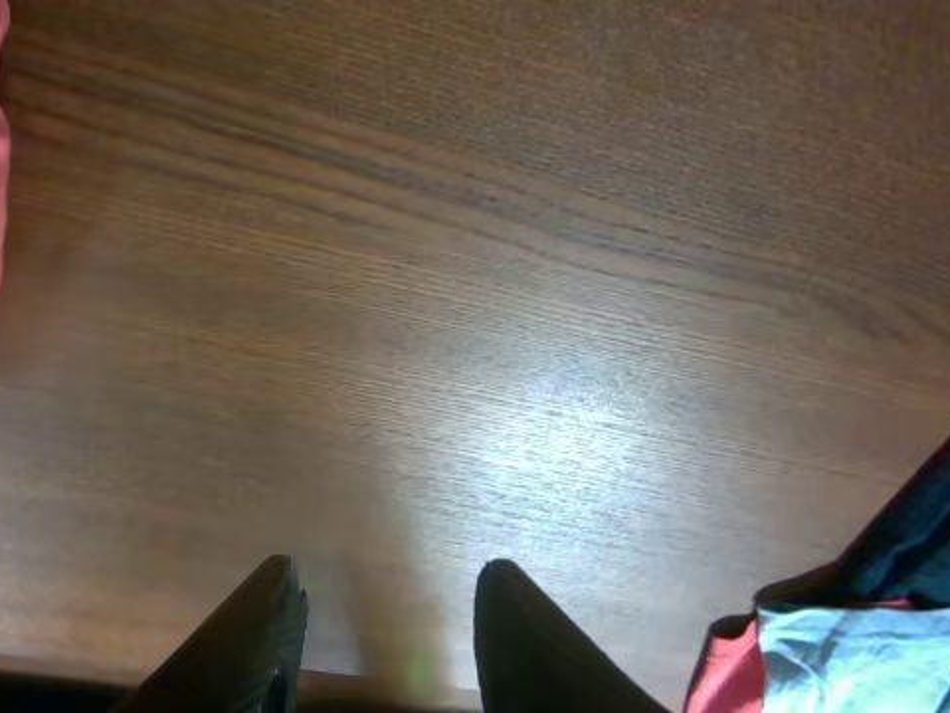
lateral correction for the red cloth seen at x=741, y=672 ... Right
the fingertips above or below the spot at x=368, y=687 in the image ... Above
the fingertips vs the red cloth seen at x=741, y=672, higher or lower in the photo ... Higher
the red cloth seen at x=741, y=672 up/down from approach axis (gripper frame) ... Down by 26.5 cm
